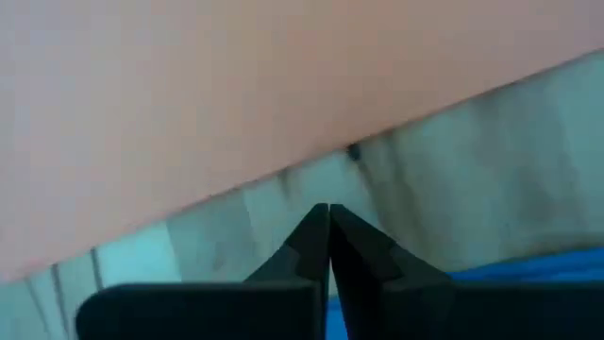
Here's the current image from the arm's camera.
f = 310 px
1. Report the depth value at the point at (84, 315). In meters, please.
The depth is 0.033 meters.
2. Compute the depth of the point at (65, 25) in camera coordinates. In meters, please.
About 0.160 meters.
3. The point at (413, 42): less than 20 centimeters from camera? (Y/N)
Y
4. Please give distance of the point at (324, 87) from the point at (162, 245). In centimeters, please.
Looks like 10.5 centimeters.
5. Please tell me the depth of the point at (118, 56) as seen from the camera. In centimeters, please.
About 14.9 centimeters from the camera.
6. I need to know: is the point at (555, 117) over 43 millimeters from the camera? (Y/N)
Y
